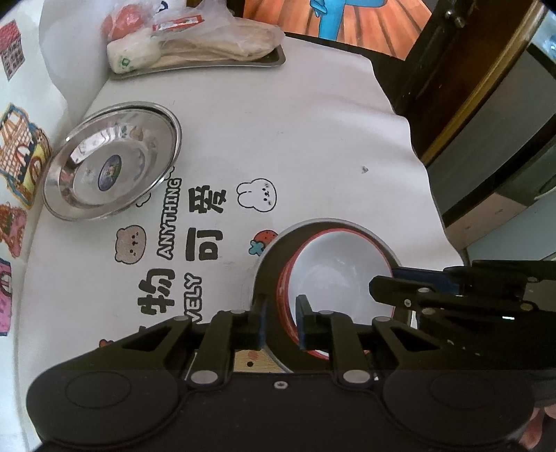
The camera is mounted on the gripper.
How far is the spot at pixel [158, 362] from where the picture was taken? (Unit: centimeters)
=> 6.1 cm
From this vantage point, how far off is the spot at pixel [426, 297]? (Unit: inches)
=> 4.9 in
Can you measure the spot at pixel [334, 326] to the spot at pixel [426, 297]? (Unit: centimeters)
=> 7.0 cm
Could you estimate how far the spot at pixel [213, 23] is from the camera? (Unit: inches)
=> 11.6 in
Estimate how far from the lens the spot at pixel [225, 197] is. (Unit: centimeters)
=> 25.3 cm
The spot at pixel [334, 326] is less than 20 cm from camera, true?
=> yep
